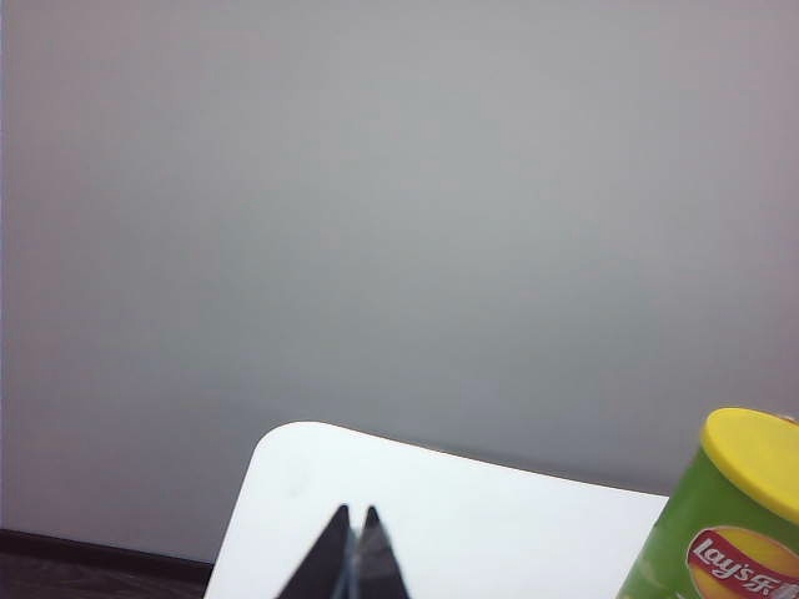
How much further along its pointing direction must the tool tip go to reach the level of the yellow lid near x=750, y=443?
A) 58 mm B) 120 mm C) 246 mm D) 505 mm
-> B) 120 mm
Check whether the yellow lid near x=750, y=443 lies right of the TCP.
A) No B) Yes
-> B) Yes
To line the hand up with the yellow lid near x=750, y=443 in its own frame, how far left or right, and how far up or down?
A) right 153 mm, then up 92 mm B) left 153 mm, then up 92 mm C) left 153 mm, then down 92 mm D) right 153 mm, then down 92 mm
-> D) right 153 mm, then down 92 mm
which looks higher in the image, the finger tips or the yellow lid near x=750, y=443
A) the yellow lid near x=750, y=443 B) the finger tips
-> A) the yellow lid near x=750, y=443
